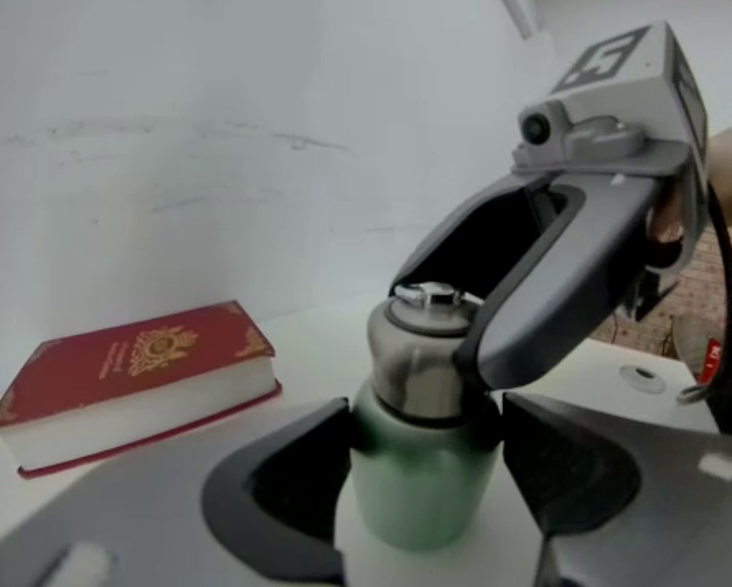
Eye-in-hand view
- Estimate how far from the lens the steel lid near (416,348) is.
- 3.6 inches.
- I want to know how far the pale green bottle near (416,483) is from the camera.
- 3.8 inches.
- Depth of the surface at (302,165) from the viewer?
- 15.1 inches.
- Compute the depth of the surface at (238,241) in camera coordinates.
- 13.9 inches.
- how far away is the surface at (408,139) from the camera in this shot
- 20.3 inches.
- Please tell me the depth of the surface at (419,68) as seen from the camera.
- 18.5 inches.
